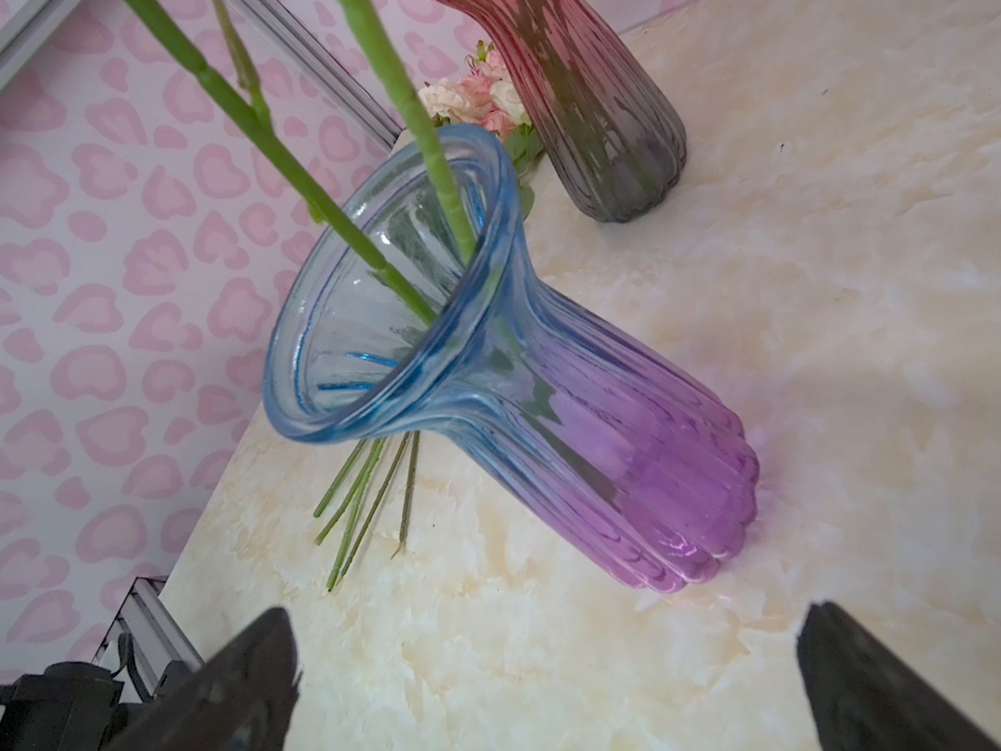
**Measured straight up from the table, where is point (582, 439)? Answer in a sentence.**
Its height is 0.134 meters.

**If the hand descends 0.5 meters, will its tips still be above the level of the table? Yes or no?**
No.

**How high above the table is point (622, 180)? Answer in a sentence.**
Its height is 0.039 meters.

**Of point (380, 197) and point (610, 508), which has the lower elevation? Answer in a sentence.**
It's point (610, 508).

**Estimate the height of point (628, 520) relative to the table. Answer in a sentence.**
It's 0.088 meters up.

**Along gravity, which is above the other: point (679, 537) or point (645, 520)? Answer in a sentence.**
Point (645, 520) is higher.

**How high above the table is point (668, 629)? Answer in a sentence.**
Its height is 0.000 meters.

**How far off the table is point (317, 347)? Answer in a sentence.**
Its height is 0.208 meters.

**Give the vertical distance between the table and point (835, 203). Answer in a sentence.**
Its height is 0.000 meters.

